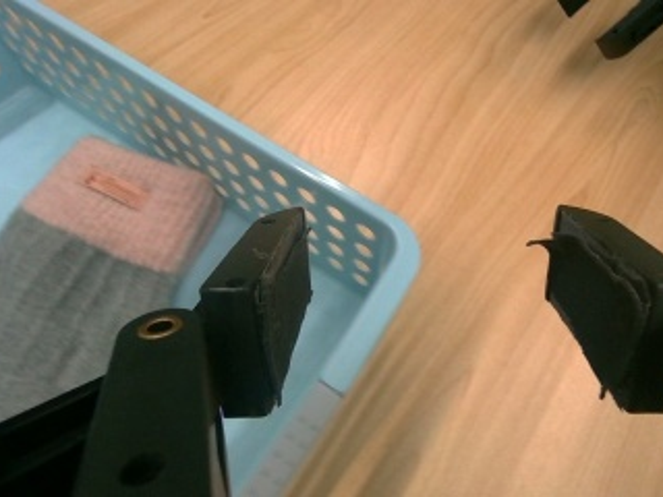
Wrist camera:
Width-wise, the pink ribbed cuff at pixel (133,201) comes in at 5.1 cm.
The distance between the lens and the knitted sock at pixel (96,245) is 21.3 cm.
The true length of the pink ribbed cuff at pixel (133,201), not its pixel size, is 8.1 cm.
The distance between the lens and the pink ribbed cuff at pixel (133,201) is 21.8 cm.
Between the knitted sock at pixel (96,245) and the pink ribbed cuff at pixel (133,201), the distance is 2.7 cm.
